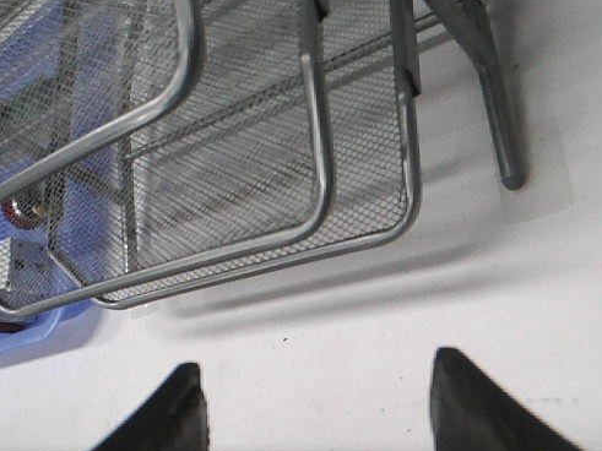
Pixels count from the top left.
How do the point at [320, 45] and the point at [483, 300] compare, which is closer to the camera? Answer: The point at [320, 45].
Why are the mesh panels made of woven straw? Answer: They look like metal, not straw.
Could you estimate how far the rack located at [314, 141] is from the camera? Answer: 19.6 cm.
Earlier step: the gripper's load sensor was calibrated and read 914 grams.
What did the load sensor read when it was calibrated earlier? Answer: It read 914 grams.
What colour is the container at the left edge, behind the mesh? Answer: The container at the left edge is blue.
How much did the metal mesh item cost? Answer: The photo can't tell me what it cost.
